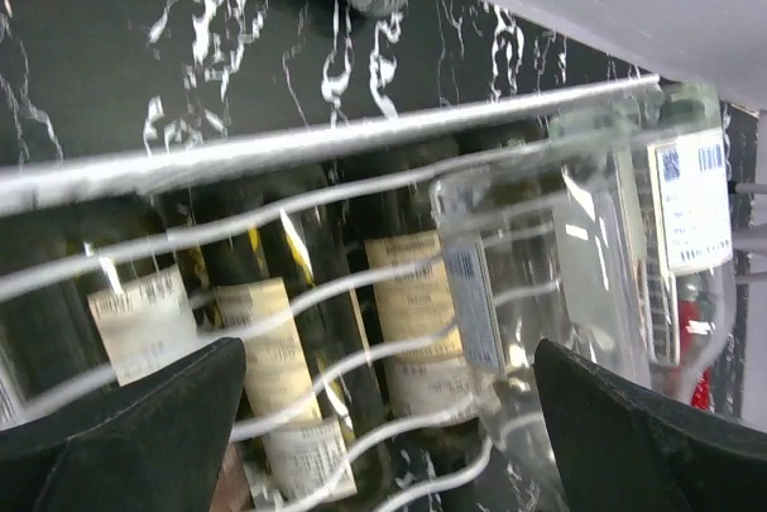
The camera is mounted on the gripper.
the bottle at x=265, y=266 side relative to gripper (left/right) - left
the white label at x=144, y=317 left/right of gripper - left
